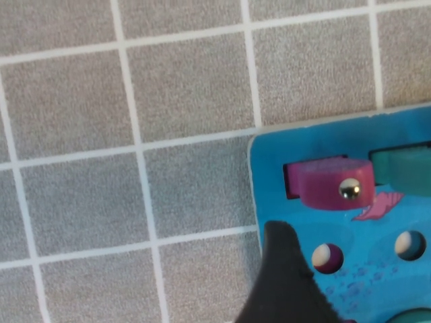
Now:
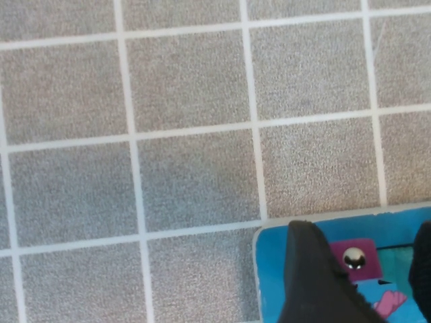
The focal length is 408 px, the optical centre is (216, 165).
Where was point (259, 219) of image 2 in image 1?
[253, 126]
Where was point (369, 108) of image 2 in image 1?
[366, 4]
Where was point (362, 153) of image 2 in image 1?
[359, 54]
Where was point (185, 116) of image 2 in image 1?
[173, 21]
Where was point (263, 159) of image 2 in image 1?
[256, 64]
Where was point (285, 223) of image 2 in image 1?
[279, 129]
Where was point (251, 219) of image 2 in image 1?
[245, 126]
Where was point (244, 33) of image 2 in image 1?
out of view
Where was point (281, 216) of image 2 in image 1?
[276, 123]
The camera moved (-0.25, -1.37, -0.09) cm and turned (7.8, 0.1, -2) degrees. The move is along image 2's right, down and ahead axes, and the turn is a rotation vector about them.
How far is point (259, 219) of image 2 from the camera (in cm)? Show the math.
In image 1: (253, 126)
Lens distortion: small
With the camera's turn undone = (253, 126) rotated by (-7.8, -0.1, 2) degrees = (253, 183)
Shift in y = 183 - 219 = -36 px
Pixels from centre = 183 - 165 = 18 px
Depth = (focal length × move down - pixels from centre × move ahead) / shift = (408 × (-1.37) - 18 × (-0.09)) / (-36) = (-558.96 - (-1.62)) / (-36) = -557.34 / (-36) = 15.5 cm
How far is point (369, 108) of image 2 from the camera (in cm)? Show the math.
In image 1: (366, 4)
Lens distortion: small
With the camera's turn undone = (366, 4) rotated by (-7.8, -0.1, 2) degrees = (363, 70)
Shift in y = 70 - 108 = -38 px
Pixels from centre = 70 - 165 = -95 px
Depth = (focal length × move down - pixels from centre × move ahead) / shift = (408 × (-1.37) - (-95) × (-0.09)) / (-38) = (-558.96 - 8.55) / (-38) = -567.51 / (-38) = 14.9 cm
